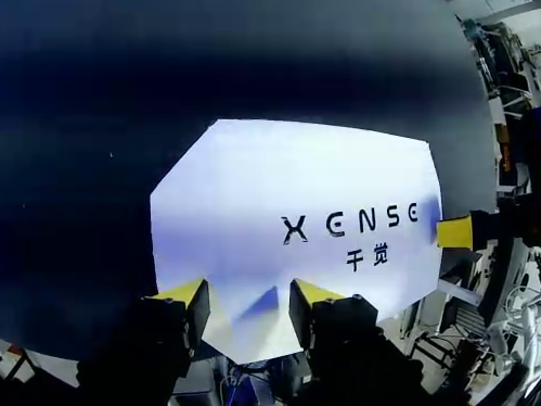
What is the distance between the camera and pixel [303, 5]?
about 16.8cm

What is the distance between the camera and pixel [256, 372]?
about 87.5cm

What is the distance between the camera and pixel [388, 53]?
about 20.6cm

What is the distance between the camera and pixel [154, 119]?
about 13.9cm

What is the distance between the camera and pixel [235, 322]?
about 11.5cm

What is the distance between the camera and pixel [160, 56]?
about 13.4cm

